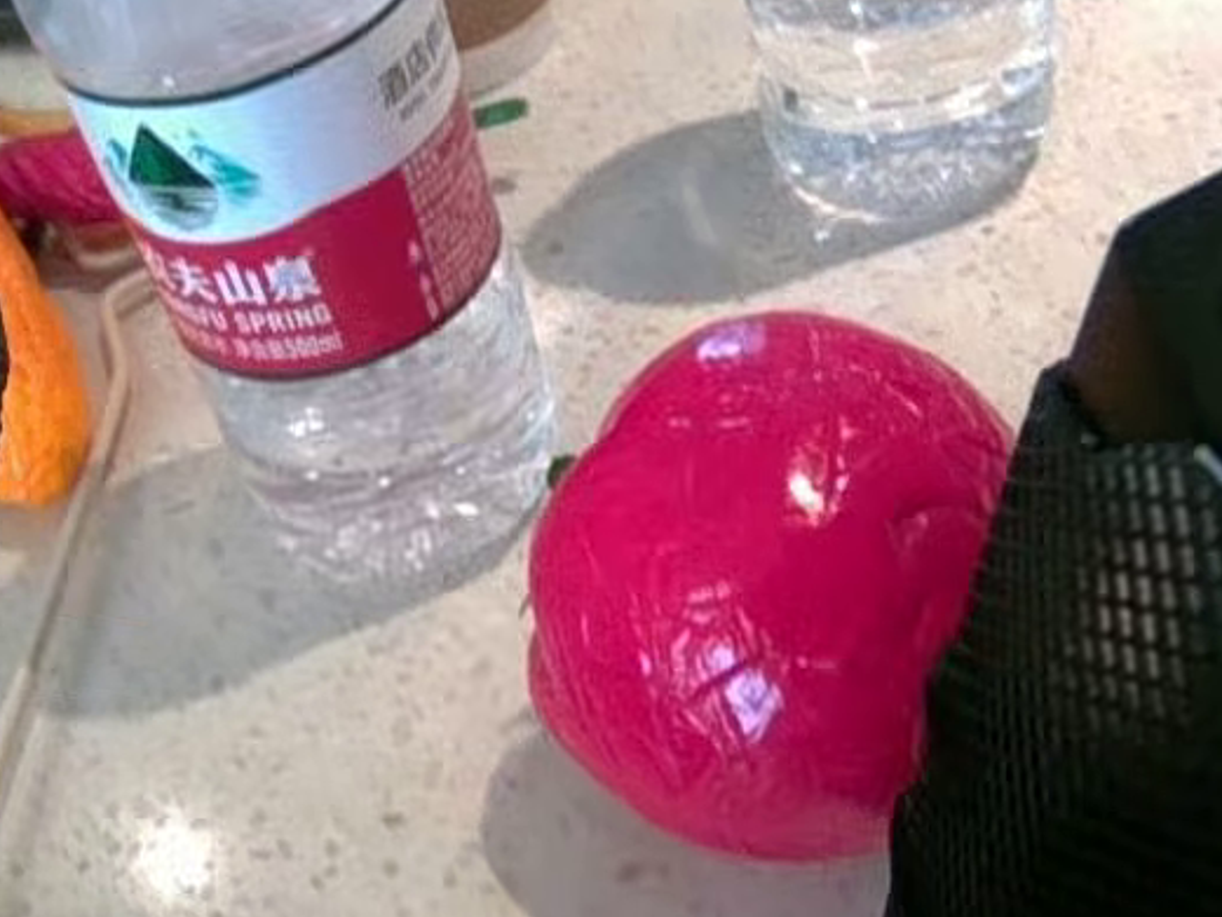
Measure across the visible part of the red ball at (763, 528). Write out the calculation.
Physical size ≈ 7.9 cm
Edge pixels: (665, 831), (832, 316)
Size in the image = √((832 − 665)² + (831 − 316)²) = 541 px
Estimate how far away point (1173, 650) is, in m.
0.064
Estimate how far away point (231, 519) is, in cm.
32.7
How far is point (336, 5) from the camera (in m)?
0.222
